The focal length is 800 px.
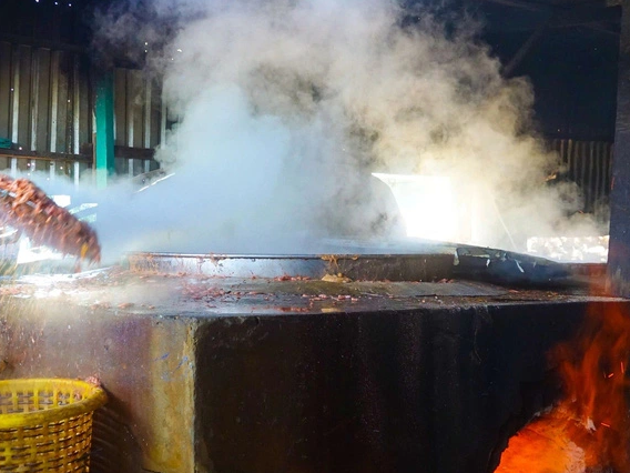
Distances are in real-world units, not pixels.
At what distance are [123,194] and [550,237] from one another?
8.07m

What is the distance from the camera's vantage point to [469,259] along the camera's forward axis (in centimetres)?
536

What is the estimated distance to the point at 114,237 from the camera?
5.69 meters

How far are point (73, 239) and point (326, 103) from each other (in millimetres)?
4692

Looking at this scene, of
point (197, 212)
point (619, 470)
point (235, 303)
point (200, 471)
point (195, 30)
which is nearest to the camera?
point (200, 471)

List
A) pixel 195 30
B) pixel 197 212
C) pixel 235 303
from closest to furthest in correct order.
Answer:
pixel 235 303 → pixel 197 212 → pixel 195 30

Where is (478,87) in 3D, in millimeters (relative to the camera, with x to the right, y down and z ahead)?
(2110, -1954, 10993)

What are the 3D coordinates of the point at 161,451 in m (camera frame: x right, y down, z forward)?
(-0.58, 0.81, 2.98)

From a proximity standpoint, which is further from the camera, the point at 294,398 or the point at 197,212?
the point at 197,212

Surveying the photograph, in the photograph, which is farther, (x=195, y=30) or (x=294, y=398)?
(x=195, y=30)

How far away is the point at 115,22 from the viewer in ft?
27.4

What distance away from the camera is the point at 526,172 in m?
12.8

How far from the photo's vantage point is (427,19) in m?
9.70

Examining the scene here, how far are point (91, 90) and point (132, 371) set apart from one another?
5803 millimetres

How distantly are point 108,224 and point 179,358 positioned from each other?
3152mm

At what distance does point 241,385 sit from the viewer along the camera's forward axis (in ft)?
9.88

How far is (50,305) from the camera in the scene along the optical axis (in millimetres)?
3556

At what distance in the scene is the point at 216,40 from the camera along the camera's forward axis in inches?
327

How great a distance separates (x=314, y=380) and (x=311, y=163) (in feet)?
15.9

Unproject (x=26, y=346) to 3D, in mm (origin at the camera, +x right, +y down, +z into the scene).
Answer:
(-1388, 531, 3716)

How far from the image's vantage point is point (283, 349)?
3.13 m

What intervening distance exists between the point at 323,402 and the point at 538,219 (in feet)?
33.9
